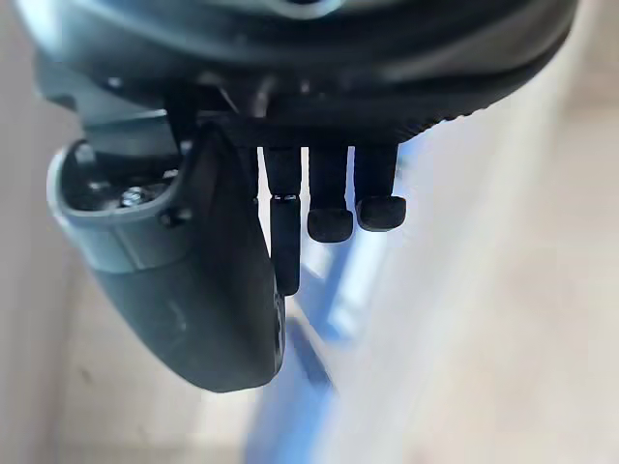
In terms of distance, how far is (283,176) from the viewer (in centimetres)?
13.3

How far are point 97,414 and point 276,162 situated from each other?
60.5 cm

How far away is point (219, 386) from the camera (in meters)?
0.070

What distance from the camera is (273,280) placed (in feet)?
0.257

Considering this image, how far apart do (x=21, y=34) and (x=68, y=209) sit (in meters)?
0.410

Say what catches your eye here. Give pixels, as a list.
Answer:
- blurred blue folder (309, 386)

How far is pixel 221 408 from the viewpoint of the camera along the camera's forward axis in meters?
0.548

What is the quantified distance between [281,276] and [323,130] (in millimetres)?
79

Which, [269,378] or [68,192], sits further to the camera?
[269,378]

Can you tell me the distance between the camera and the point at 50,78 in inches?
1.72

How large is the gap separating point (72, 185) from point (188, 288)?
24mm

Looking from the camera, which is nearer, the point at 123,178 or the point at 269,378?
the point at 123,178

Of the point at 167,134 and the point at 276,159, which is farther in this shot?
the point at 276,159

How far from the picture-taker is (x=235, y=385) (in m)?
0.073

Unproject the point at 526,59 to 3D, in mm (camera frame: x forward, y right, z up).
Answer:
(53, 39, 32)

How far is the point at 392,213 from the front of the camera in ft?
0.454

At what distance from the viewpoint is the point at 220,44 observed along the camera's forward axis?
0.130 feet

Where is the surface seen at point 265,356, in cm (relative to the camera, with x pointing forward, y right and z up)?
(7.4, -1.3, -3.1)
